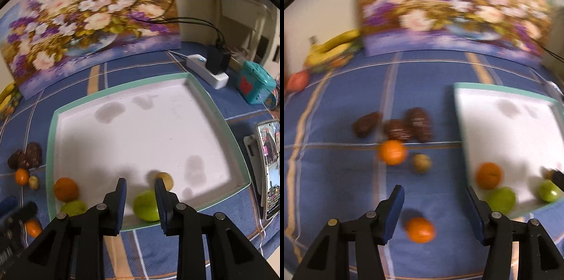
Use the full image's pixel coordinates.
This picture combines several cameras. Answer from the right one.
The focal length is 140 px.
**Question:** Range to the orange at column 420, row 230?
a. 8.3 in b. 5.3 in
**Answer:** b. 5.3 in

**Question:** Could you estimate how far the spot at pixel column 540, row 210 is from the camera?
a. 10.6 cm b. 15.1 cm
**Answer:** b. 15.1 cm

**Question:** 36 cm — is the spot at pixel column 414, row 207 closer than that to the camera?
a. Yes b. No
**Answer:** a. Yes

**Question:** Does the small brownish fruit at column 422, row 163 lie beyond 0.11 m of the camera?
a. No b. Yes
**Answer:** b. Yes

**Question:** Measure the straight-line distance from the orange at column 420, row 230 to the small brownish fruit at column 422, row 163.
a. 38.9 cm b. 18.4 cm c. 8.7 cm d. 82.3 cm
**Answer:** c. 8.7 cm

